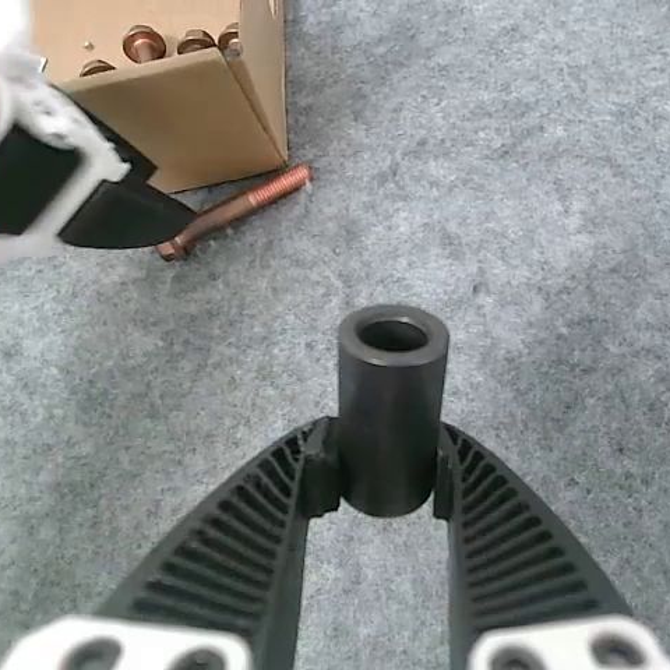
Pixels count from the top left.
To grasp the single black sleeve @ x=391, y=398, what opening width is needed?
0.7 inches
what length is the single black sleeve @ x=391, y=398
1.6 inches
